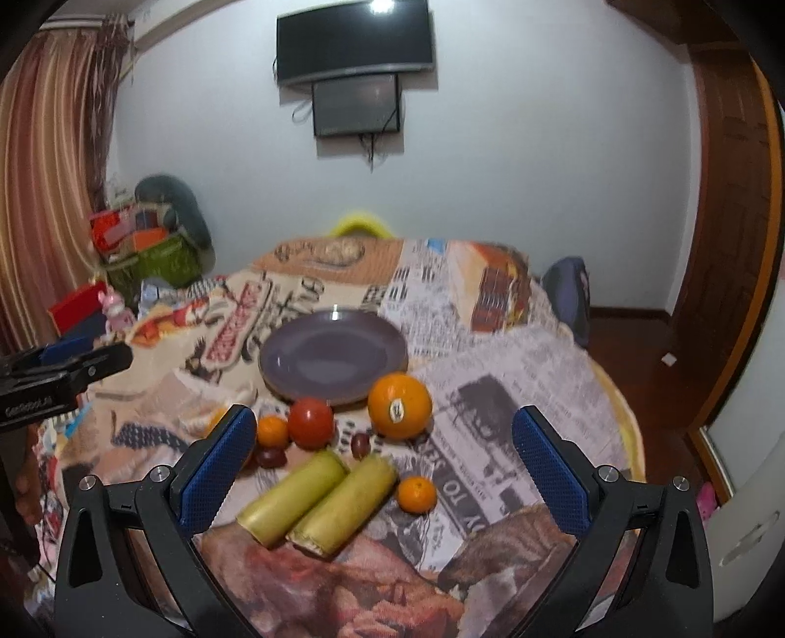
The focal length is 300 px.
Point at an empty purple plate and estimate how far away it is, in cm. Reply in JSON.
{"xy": [333, 355], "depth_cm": 39.6}
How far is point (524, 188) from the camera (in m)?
1.237
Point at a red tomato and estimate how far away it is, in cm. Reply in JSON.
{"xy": [310, 421], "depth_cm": 26.9}
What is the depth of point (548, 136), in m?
1.078
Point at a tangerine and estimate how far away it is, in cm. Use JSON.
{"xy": [417, 494], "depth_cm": 22.0}
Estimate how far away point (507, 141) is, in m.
1.131
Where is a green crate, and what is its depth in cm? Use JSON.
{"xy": [151, 255], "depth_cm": 116.9}
